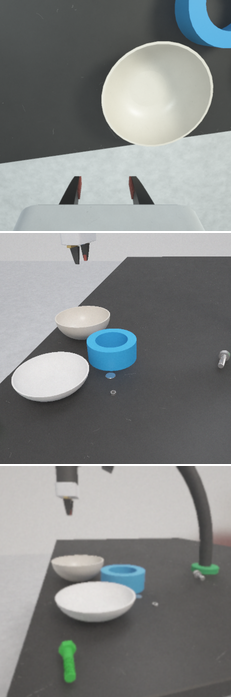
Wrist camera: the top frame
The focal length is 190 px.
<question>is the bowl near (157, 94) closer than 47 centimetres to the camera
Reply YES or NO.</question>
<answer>YES</answer>
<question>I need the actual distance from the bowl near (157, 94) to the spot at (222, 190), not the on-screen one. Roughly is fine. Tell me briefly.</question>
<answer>Straight line: 128 centimetres.</answer>
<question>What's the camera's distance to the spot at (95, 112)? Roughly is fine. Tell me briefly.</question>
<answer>Looks like 34 centimetres.</answer>
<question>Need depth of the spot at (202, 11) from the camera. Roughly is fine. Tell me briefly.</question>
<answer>Close to 24 centimetres.</answer>
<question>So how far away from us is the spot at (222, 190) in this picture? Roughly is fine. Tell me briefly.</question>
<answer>Maybe 132 centimetres.</answer>
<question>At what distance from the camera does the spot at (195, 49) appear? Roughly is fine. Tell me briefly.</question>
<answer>Estimated at 31 centimetres.</answer>
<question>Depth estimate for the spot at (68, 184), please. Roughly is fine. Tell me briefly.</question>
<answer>123 centimetres from the camera.</answer>
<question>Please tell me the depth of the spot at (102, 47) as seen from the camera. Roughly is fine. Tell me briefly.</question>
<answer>Maybe 29 centimetres.</answer>
